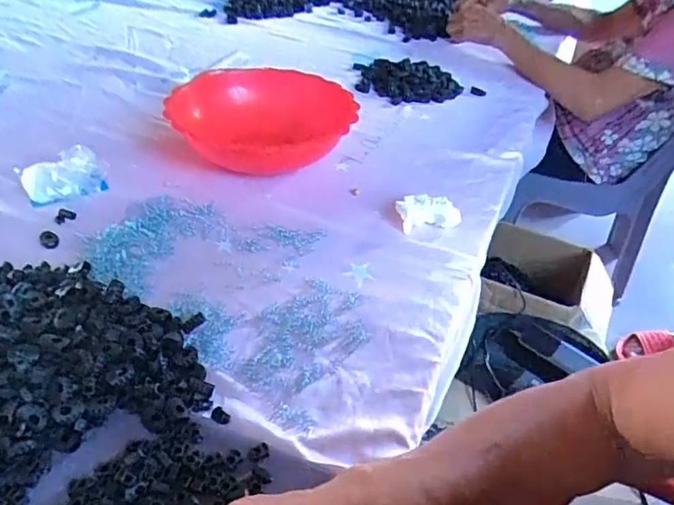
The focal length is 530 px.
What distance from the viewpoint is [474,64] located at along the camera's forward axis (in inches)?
39.64

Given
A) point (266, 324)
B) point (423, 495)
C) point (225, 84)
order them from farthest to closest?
point (225, 84) > point (266, 324) > point (423, 495)

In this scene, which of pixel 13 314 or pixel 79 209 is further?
pixel 79 209

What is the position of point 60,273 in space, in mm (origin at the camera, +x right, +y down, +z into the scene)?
(-264, 20, 504)

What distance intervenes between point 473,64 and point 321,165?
47.8 centimetres

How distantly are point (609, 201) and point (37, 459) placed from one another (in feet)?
3.574

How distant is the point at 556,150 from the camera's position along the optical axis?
1.008 meters

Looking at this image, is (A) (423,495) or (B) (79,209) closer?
(A) (423,495)

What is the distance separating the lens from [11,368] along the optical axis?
38.9 cm

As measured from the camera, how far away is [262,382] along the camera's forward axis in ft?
1.431

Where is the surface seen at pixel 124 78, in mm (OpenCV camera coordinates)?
(-378, -310, 939)

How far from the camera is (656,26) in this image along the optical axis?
832 millimetres

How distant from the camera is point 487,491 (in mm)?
322

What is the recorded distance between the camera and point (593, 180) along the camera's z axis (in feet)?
3.455

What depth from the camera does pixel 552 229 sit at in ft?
4.852

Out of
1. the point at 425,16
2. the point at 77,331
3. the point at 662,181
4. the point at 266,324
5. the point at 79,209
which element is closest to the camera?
the point at 77,331

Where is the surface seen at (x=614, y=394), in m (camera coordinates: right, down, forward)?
(0.175, 0.090, 0.333)

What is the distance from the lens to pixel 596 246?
4.859 feet

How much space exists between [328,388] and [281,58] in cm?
83.4

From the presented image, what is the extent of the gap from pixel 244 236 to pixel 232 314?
0.129m

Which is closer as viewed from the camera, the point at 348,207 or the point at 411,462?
the point at 411,462

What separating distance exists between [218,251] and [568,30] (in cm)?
88.6

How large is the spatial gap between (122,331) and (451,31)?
3.226 feet
